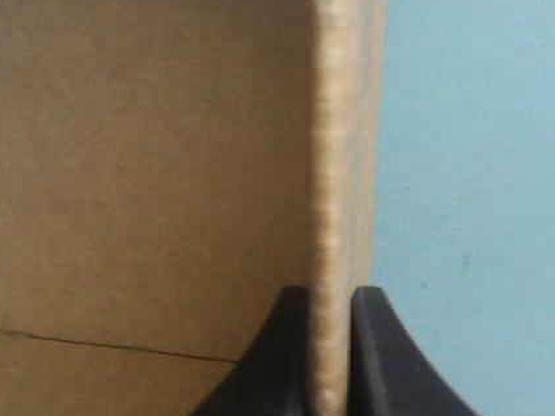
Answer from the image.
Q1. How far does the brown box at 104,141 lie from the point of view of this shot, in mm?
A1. It's 191 mm away.

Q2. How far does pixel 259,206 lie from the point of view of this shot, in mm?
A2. It's 185 mm away.

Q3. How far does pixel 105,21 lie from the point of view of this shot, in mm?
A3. It's 179 mm away.

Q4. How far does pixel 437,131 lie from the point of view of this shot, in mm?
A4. It's 514 mm away.

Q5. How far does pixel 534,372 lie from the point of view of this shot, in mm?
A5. It's 445 mm away.

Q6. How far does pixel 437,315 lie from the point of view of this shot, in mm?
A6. It's 460 mm away.

